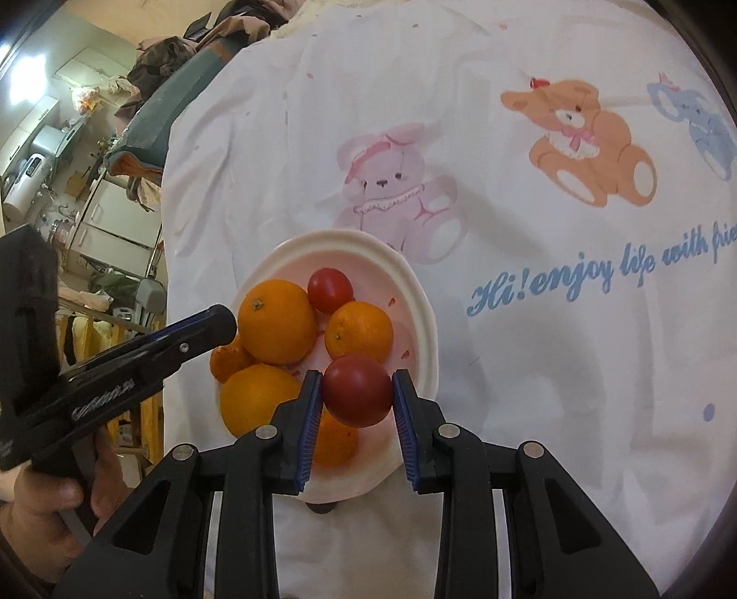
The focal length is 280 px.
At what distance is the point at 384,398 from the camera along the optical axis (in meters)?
0.11

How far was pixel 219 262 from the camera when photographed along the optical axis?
287 millimetres

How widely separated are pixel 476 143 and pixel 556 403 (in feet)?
0.58

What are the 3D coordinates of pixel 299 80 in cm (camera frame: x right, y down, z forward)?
(-7.4, -29.1, 27.5)

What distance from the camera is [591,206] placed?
0.12 metres

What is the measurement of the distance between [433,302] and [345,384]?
87 millimetres

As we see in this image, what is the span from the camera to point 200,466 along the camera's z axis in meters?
0.06

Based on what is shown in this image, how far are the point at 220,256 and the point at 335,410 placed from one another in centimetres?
24.9

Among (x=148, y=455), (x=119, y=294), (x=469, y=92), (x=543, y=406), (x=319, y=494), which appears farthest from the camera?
(x=119, y=294)

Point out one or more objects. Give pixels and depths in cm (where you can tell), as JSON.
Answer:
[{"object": "white bowl", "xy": [424, 304], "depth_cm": 15.5}, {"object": "pink bear", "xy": [396, 193], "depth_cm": 20.3}, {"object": "red tomato", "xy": [331, 290], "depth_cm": 19.1}, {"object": "white cloth", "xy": [552, 367], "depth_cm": 11.7}, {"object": "orange bear", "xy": [585, 143]}]

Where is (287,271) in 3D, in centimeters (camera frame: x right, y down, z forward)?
(-5.8, -3.0, 23.1)

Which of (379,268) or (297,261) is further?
(297,261)

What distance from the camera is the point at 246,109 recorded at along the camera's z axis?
1.282ft

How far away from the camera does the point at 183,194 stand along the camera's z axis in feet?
1.16

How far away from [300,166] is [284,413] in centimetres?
24.5

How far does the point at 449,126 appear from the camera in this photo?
7.34 inches

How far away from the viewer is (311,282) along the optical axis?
20.0cm

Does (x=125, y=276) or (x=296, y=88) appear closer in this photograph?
(x=296, y=88)
